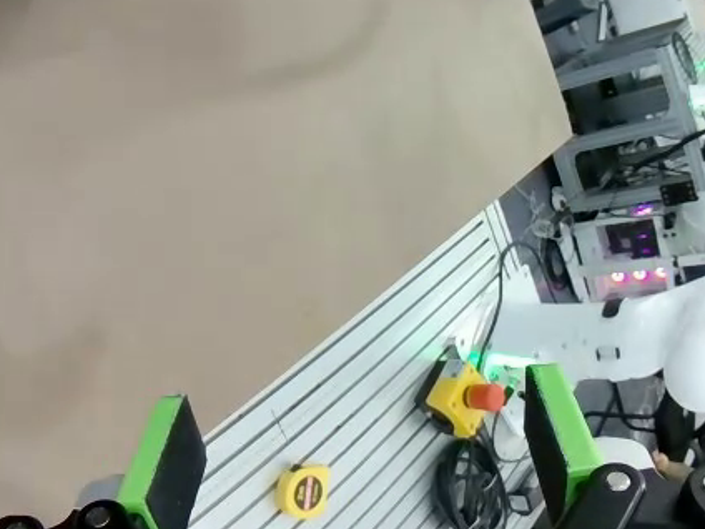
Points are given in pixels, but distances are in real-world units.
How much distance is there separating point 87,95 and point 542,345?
681 millimetres

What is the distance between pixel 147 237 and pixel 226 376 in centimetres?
12.2

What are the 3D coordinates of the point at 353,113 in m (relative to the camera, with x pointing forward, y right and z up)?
(0.561, 0.001, 0.142)

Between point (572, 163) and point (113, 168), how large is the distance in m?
2.62

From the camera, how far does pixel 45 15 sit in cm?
35.7

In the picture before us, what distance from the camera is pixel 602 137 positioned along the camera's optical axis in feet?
8.17

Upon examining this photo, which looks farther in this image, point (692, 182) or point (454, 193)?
point (692, 182)

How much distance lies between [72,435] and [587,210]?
2703 millimetres

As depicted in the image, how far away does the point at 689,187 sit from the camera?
2.33m

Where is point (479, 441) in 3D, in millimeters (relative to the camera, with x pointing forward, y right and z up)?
(841, 183, -258)

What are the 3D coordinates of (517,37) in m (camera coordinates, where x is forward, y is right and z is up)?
(0.798, 0.237, 0.321)

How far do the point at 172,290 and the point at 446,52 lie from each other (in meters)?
0.44

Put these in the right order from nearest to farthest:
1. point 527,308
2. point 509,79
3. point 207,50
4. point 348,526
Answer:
point 207,50 → point 348,526 → point 509,79 → point 527,308

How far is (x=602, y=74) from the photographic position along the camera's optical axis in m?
2.28

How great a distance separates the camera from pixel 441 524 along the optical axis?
82.1 cm

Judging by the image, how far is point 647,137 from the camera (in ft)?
8.00

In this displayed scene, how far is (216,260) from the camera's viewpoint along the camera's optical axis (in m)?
0.45

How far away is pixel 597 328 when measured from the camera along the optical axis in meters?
0.78

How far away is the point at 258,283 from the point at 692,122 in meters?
2.21

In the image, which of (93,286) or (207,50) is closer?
(93,286)

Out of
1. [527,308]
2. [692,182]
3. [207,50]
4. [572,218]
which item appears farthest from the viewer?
[572,218]

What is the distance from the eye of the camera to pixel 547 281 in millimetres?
2679

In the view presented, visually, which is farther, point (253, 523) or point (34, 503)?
point (253, 523)
